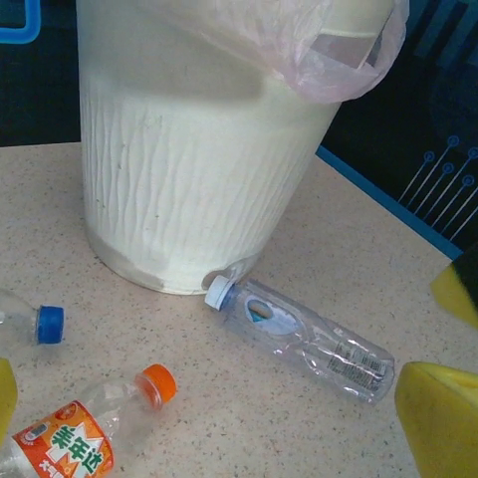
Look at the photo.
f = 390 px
- In standard image coordinates, where y grows downward, which of the bottle located at x=269, y=319 or the thin plastic liner has the larger y value?
= the bottle
- After exchanging the positions of the thin plastic liner and the bottle located at x=269, y=319, would the camera see the bottle located at x=269, y=319 as the nearer of the two?
= yes
- Leaving out the nearer of the bottle located at x=269, y=319 and the thin plastic liner to the camera, is the thin plastic liner the one left?
= no
- Would a sideways shift to the camera's left take the gripper away from or toward the bottle located at x=269, y=319?
= away from
